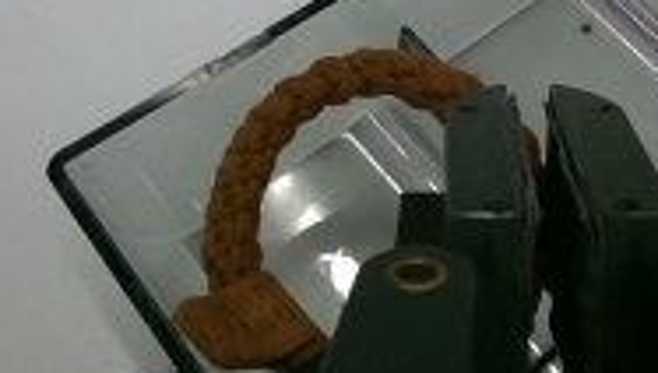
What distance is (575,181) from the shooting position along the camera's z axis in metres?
0.08

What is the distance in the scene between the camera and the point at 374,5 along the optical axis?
115mm

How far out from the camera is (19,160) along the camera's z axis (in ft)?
0.53

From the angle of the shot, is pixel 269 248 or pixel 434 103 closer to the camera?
pixel 434 103

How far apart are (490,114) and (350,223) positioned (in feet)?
0.20

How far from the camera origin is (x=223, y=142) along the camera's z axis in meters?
0.11

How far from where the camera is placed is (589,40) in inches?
6.38

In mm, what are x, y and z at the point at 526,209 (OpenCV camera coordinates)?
(20, 2, 77)

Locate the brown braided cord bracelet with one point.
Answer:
[283, 138]

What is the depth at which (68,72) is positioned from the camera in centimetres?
16.7

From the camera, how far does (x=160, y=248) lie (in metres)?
0.14

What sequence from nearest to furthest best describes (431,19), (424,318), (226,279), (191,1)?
(424,318), (226,279), (431,19), (191,1)

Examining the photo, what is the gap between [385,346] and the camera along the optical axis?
0.06 meters

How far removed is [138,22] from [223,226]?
0.09 m

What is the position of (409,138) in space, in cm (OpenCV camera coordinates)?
(1.7, -1.0, 15.5)

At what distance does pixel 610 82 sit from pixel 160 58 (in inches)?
3.80

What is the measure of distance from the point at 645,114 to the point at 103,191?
4.21 inches
